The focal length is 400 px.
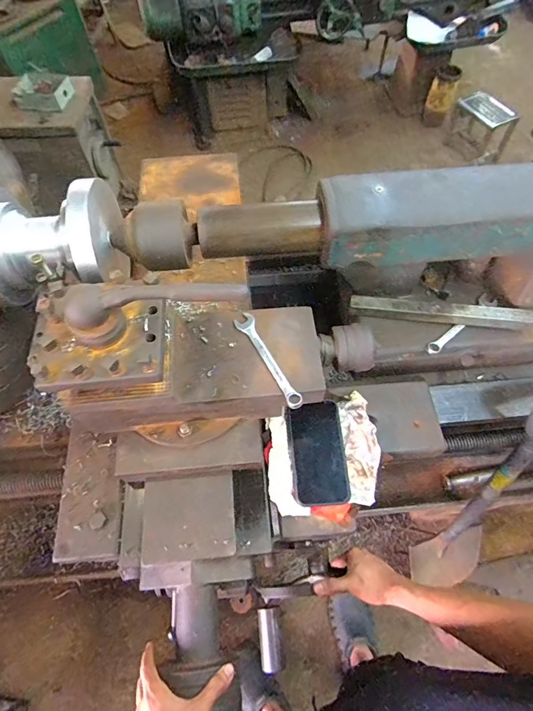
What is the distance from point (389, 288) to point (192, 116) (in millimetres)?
2067

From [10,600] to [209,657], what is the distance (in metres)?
1.123

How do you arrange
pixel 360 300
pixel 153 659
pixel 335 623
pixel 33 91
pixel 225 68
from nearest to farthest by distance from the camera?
pixel 153 659
pixel 360 300
pixel 335 623
pixel 33 91
pixel 225 68

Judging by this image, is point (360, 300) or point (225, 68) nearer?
point (360, 300)

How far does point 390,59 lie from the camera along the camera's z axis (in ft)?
7.666

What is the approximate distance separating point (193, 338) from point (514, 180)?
502 mm

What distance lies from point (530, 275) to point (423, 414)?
0.273 metres

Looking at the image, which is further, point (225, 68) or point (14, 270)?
point (225, 68)

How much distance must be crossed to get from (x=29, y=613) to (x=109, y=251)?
1.259 meters

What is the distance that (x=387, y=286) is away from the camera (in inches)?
26.88

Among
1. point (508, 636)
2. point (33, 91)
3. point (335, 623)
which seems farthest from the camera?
point (33, 91)

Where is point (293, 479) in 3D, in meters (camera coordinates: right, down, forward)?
(0.041, 0.186, 0.603)

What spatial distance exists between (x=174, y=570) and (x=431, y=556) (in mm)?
994

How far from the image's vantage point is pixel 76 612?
1.236m

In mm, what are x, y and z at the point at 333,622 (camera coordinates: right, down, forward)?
(202, 803, 1205)

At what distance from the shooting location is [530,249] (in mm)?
589

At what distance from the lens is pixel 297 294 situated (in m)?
0.826

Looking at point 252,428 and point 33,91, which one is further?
point 33,91

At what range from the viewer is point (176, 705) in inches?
17.49

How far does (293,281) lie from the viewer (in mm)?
820

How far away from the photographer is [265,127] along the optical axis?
91.94 inches

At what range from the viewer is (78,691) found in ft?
3.822

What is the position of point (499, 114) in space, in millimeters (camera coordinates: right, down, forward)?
(1181, -1224, 2036)
